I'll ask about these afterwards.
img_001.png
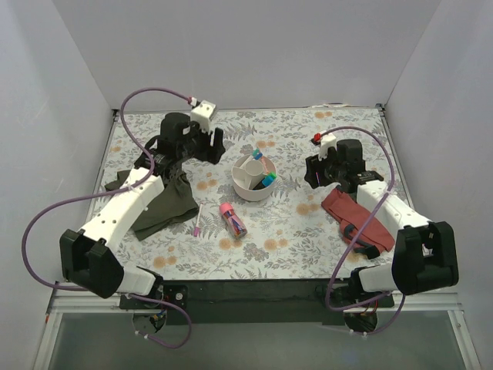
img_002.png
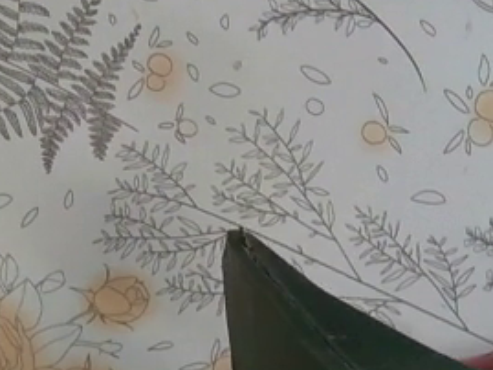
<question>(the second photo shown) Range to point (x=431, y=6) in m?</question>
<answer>0.265 meters</answer>
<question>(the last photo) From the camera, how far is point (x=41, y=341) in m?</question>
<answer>0.247 meters</answer>
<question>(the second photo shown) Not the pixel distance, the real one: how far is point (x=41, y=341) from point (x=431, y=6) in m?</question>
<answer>0.181 meters</answer>
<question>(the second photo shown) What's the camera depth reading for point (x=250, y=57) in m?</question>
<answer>0.257 meters</answer>
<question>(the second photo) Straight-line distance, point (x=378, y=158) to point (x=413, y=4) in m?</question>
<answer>0.056 meters</answer>
